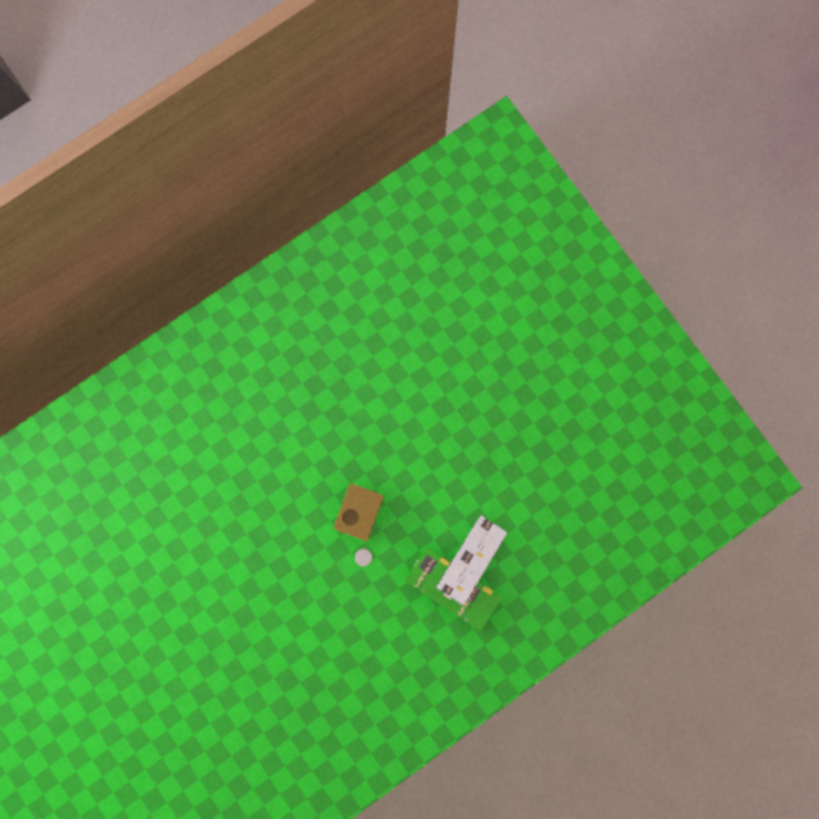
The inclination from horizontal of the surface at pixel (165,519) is 0°.
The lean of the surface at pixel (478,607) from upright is 90°.
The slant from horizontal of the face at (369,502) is 1°.
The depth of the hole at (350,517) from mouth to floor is 12 mm.
